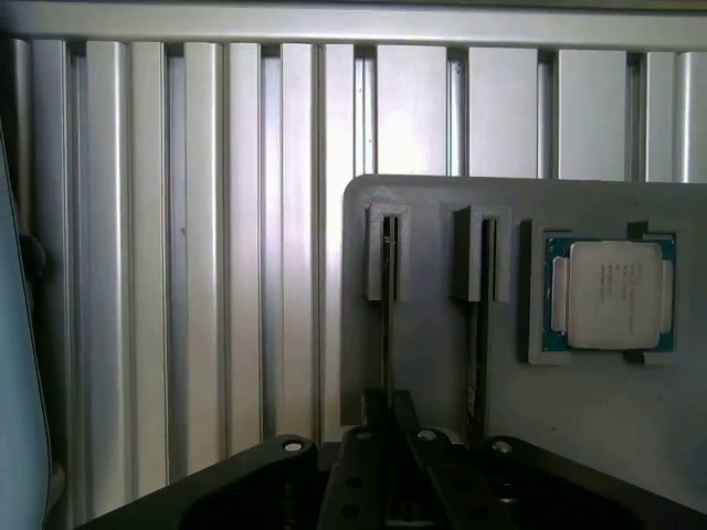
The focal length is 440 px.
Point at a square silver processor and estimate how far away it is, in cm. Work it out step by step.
Location: (615, 295)
Edge pixels: (612, 349), (617, 241)
Span in the image = √((617 − 612)² + (349 − 241)²) = 108 px
True span ≈ 4.3 cm
Depth = focal length × true span ÷ span in the image = 440 × 4.3 ÷ 108 = 17.5 cm
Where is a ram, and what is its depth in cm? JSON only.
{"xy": [388, 320], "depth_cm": 17.0}
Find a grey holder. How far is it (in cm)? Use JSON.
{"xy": [436, 364], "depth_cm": 18.1}
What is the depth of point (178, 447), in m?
0.184
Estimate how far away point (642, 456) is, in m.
0.186
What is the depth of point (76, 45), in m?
0.180
